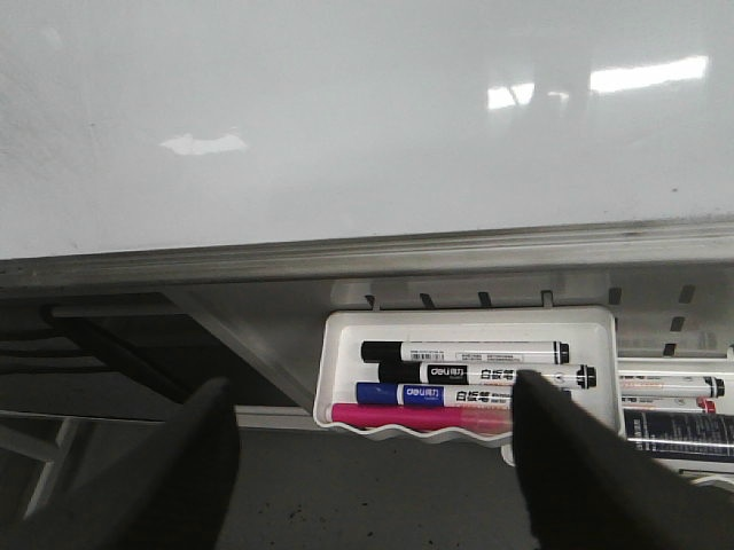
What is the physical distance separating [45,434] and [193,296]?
3.429 ft

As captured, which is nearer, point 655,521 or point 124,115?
point 655,521

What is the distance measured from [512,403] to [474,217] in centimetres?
14.6

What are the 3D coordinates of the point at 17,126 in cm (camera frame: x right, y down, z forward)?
(-19.2, -7.4, 30.7)

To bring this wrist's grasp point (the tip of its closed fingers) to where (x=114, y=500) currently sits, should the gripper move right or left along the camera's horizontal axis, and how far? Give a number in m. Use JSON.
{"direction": "left", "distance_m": 0.033}

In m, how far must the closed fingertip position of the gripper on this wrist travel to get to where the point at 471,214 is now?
0.149

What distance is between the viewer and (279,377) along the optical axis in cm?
55.3

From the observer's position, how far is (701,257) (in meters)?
0.222

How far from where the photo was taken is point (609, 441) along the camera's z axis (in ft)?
0.277

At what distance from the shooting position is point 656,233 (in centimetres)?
22.7

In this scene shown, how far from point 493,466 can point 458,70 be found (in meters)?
0.922

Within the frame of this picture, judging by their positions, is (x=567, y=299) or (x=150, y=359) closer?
(x=567, y=299)

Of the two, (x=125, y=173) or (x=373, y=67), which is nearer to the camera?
(x=373, y=67)

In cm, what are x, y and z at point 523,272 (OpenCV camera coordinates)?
(6.7, 0.4, 24.7)

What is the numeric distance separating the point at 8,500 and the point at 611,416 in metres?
1.310

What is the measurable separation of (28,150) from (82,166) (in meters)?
0.035

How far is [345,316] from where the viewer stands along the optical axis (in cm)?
42.6

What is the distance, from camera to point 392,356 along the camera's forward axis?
1.331 ft

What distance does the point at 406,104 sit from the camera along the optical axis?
24.2 cm

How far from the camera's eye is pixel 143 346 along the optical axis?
0.556m

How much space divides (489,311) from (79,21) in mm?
292

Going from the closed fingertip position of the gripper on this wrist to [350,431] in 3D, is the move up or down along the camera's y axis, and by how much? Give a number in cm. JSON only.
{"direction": "down", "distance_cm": 8.5}

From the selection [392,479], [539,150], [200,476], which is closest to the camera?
[200,476]

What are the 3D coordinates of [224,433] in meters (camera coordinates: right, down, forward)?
(-0.027, 0.031, 0.104)

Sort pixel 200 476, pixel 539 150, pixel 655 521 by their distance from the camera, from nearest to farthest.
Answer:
pixel 655 521 → pixel 200 476 → pixel 539 150

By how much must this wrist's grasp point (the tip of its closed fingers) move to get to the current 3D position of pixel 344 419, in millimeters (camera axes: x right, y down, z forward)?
(-20, 79, 278)

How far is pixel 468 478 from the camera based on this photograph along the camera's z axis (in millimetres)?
1021
